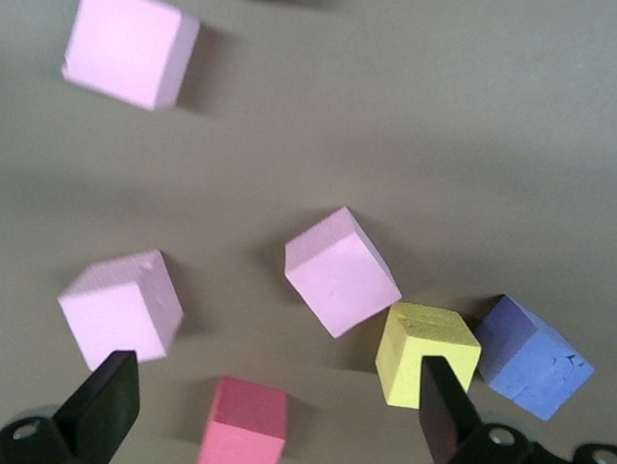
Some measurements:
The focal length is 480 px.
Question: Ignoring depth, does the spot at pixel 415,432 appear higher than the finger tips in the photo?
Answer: no

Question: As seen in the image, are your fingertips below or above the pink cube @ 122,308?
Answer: below

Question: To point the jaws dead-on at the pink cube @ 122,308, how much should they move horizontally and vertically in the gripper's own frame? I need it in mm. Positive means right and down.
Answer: -124, 32

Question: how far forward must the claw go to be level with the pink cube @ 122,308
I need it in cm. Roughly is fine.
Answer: 18

